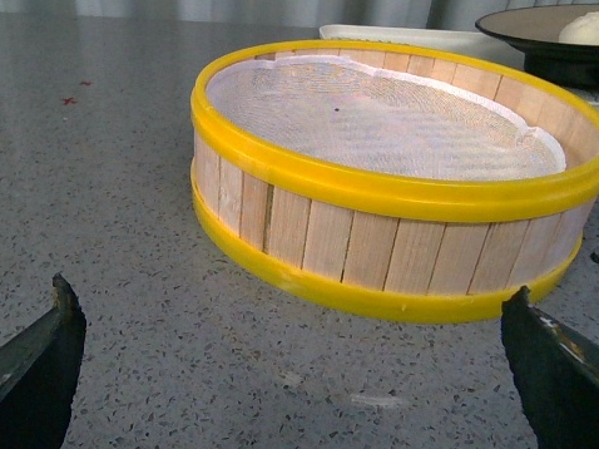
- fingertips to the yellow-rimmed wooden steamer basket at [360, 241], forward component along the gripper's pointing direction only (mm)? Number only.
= 85
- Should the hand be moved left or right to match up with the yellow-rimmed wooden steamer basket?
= right
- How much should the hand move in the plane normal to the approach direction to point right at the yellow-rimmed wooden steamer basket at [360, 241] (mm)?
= right 36; down 38
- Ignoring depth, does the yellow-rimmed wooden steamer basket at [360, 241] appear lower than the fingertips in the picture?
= no
